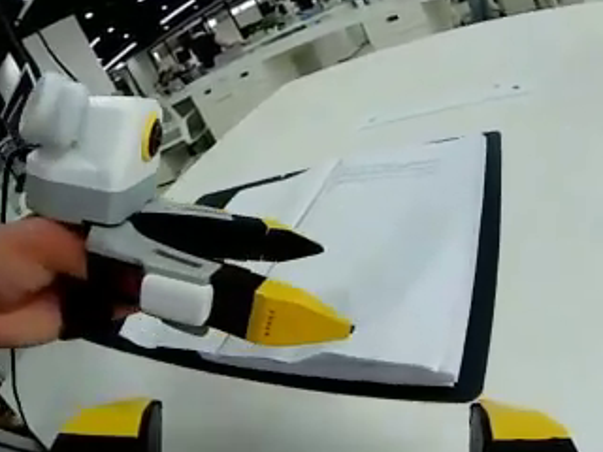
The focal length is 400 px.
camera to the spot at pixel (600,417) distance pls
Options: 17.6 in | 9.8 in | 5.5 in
5.5 in
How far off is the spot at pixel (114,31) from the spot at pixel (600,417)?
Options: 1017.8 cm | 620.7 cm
620.7 cm
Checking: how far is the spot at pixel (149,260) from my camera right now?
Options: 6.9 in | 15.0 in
6.9 in
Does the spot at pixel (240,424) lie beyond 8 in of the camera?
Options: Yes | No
Yes
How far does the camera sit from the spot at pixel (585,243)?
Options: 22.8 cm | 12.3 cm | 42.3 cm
22.8 cm
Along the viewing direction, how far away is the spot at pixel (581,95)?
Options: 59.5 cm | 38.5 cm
38.5 cm
